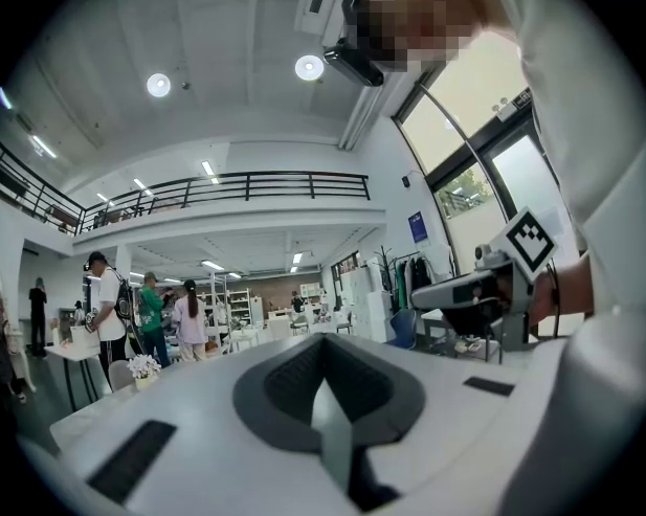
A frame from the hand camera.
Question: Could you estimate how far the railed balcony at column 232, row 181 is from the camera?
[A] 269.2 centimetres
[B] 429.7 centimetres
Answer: A

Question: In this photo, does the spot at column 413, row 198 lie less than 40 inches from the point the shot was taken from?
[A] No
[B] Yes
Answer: A

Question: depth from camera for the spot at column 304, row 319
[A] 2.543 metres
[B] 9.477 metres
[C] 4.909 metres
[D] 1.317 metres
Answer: C

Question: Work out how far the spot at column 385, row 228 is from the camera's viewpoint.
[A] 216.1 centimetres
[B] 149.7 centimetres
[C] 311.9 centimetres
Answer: C

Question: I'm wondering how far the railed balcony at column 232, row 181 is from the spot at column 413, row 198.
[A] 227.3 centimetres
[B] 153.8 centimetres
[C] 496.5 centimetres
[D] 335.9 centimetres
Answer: D

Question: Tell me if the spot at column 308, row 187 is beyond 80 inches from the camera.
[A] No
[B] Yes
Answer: B

